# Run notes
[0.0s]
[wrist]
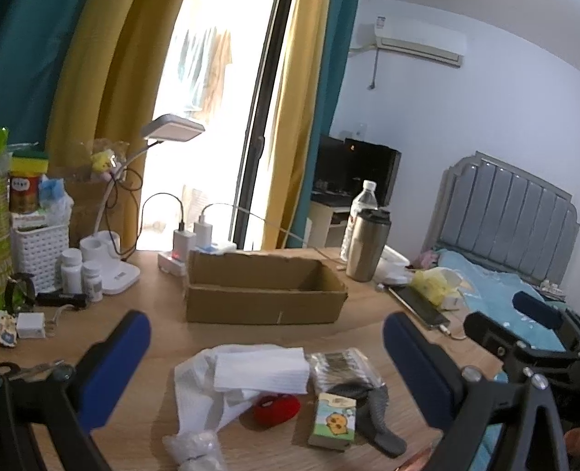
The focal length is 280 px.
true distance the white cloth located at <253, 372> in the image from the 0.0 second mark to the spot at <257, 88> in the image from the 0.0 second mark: 55.5 inches
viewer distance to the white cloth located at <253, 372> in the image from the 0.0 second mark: 10.6 inches
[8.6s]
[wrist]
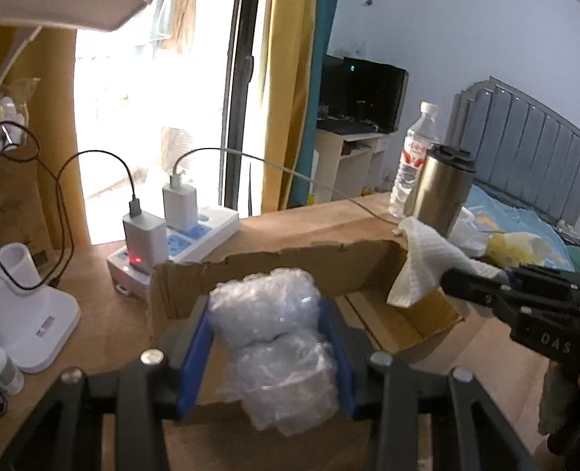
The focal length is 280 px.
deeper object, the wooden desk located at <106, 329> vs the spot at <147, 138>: The spot at <147, 138>
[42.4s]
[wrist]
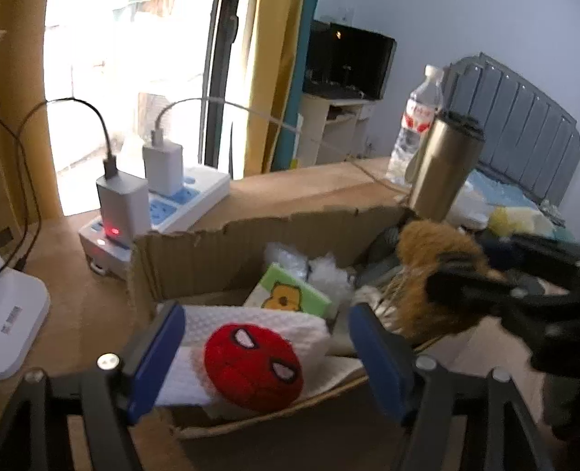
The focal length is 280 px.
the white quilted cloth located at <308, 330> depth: 6.2 inches
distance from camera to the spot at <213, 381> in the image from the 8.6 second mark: 8.0 inches
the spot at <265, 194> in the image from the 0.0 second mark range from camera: 50.5 inches
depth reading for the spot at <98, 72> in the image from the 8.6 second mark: 43.5 inches
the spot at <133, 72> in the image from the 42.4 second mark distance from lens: 45.4 inches
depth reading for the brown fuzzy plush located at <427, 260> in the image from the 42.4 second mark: 5.6 inches
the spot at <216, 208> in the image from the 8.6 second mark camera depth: 15.9 inches
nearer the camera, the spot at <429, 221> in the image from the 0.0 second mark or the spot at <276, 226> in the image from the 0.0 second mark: The spot at <276, 226> in the image from the 0.0 second mark
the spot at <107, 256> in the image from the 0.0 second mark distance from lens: 16.3 inches
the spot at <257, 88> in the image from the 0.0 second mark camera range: 52.3 inches
